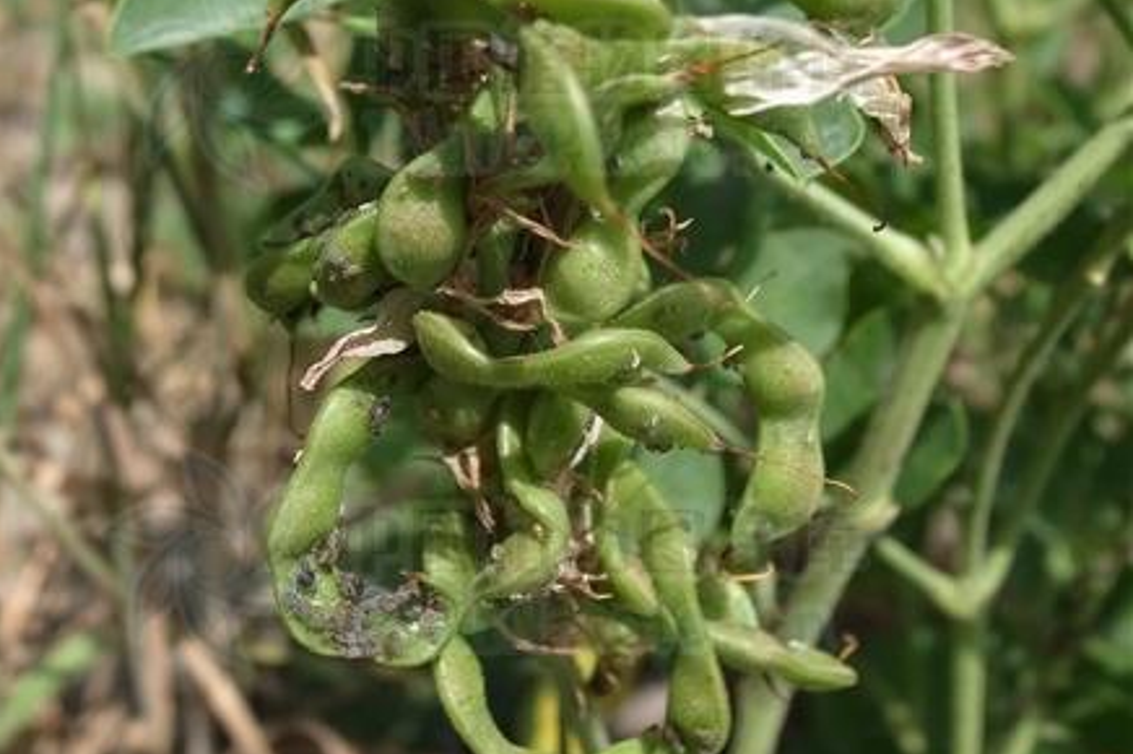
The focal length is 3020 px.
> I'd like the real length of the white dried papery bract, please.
Approx. 0.028 m.
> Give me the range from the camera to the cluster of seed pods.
Approx. 0.276 m.
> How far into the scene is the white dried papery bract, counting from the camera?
Approx. 0.267 m.
